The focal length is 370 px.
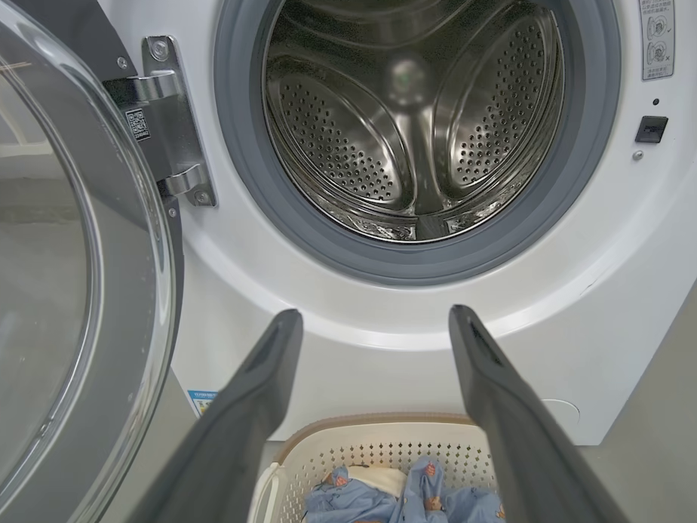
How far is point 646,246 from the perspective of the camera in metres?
0.324

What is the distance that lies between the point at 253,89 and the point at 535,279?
322mm

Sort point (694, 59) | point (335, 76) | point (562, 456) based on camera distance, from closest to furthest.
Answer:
point (562, 456) → point (694, 59) → point (335, 76)

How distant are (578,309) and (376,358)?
0.228 meters

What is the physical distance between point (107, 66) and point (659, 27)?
392 mm

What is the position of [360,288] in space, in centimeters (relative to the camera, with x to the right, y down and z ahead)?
(1.2, 3.0, 40.7)

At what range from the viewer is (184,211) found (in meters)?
0.362

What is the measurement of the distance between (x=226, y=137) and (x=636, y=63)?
1.090 feet

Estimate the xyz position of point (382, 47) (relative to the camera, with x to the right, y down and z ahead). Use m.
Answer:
(0.048, -0.305, 0.524)

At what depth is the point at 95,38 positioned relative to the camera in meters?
0.245

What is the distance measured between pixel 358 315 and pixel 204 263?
0.169 meters

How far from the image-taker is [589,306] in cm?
36.9

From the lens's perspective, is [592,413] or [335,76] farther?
[335,76]

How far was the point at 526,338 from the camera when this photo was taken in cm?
40.1

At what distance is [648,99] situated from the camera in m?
0.271

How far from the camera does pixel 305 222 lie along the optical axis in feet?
1.200

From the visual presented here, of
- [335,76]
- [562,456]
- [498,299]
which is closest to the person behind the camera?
[562,456]

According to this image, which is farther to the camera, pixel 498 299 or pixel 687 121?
pixel 498 299

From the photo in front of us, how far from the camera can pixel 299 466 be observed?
0.434 metres

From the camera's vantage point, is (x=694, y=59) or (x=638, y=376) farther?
(x=638, y=376)

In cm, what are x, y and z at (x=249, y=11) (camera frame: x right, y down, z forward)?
(-7.2, -18.0, 27.0)

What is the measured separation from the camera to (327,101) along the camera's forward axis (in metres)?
0.575

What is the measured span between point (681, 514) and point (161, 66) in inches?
29.91
